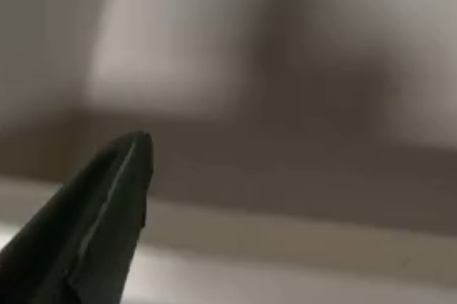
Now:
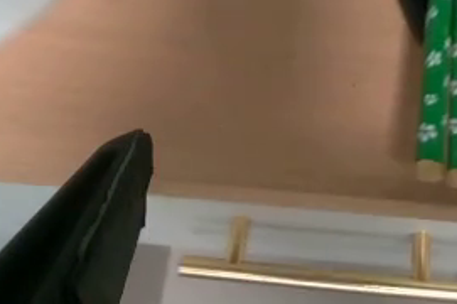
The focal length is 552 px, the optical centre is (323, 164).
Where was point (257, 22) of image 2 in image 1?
out of view
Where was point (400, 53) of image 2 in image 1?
out of view
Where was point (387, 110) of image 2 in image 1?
out of view
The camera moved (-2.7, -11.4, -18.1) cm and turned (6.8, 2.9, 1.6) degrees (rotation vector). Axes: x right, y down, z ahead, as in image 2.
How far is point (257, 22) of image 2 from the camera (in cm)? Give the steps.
Match in image 1: out of view, so can't triangulate
Depth by eye ~ 16.5 cm
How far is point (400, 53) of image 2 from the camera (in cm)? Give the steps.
Match in image 1: out of view, so can't triangulate
Depth by eye ~ 15.9 cm
